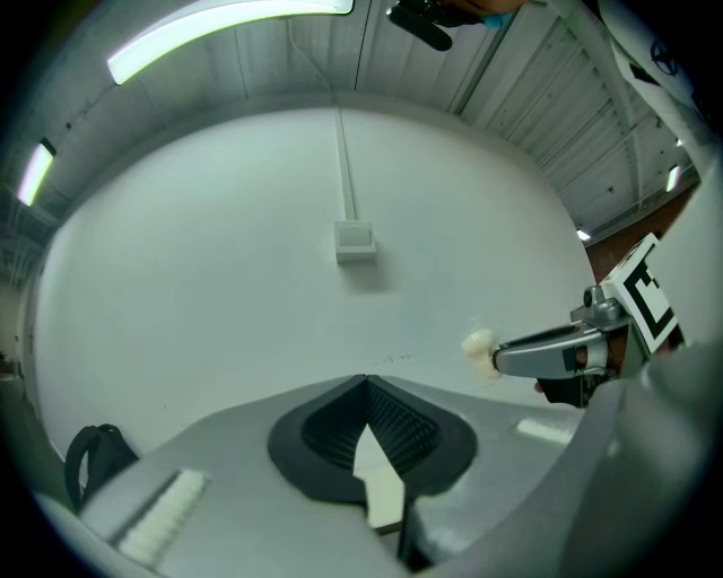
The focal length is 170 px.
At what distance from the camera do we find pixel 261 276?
13.20 inches

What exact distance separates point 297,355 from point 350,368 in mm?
107

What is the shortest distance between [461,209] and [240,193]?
2.242 ft

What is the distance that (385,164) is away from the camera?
491mm

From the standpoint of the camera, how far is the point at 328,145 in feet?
1.570

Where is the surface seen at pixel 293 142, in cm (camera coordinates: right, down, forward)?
(-25.0, -52.2, 46.1)

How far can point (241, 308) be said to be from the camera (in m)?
0.310

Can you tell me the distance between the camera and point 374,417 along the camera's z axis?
9.3 centimetres

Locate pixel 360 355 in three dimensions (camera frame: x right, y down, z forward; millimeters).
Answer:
(-7, 128, 329)

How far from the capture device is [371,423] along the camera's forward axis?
0.315 ft

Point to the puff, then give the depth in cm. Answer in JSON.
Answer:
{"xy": [478, 348], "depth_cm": 15.5}

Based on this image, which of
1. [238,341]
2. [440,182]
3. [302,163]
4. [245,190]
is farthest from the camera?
[440,182]

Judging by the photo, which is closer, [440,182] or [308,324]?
[308,324]

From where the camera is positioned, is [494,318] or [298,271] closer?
[298,271]

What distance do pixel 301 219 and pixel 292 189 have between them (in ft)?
0.376

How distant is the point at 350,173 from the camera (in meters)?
0.452

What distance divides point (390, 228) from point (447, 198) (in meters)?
0.273

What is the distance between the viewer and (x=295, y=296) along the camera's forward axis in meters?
0.337
